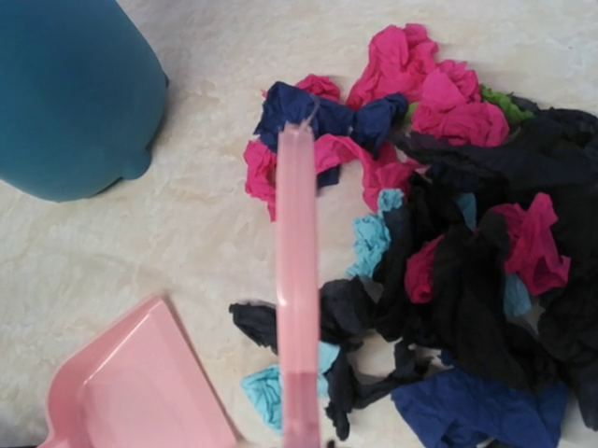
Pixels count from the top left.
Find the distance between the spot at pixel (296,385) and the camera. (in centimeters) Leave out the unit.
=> 10.8
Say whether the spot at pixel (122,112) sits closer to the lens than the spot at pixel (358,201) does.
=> no
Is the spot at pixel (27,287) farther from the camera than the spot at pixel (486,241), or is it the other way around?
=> spot at pixel (27,287)
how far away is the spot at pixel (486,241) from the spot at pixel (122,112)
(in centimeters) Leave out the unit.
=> 32.9
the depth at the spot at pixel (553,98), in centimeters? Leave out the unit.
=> 31.5
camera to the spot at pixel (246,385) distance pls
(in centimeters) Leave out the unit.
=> 28.9
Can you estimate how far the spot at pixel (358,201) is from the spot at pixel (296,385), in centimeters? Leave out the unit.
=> 24.8
